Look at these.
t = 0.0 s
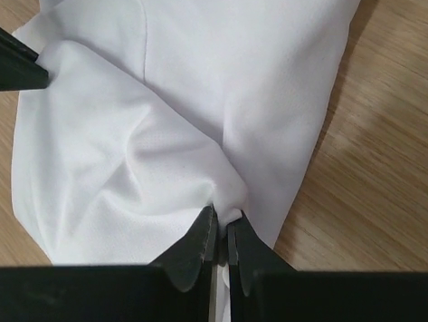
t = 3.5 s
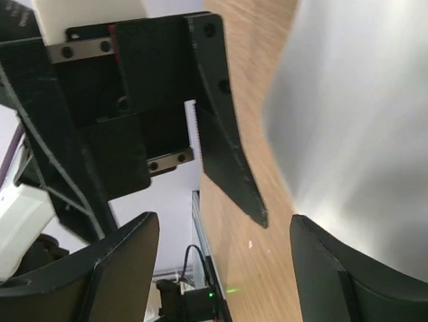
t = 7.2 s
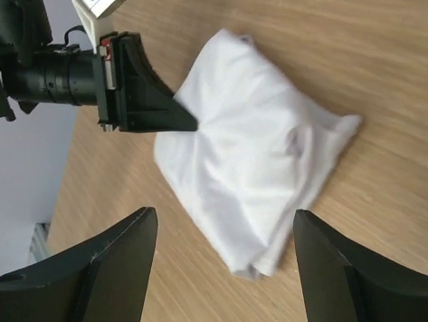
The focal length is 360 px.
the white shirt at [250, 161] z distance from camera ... 13.3 inches
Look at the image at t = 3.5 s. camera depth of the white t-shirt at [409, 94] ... 5.7 inches
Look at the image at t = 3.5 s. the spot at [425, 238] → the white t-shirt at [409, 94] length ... 2.7 inches
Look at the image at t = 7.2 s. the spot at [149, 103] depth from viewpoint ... 15.5 inches
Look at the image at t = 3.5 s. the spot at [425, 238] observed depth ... 6.3 inches
